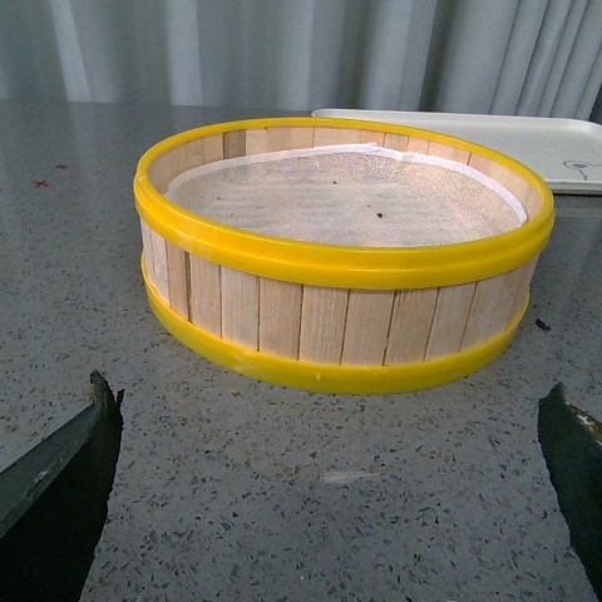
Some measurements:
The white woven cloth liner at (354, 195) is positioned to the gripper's right.
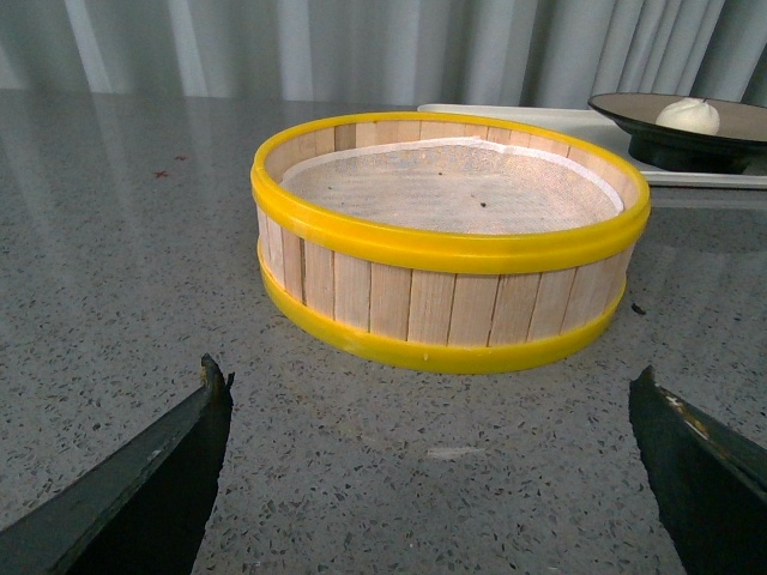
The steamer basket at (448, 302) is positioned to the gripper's right.
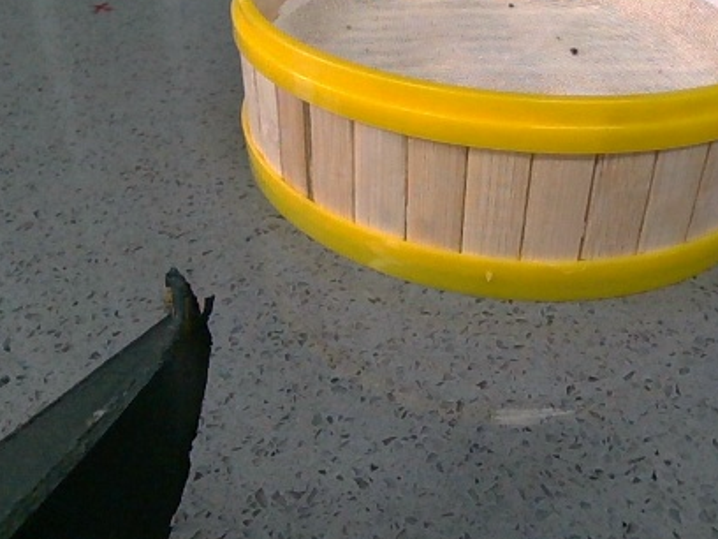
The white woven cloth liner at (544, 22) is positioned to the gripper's right.
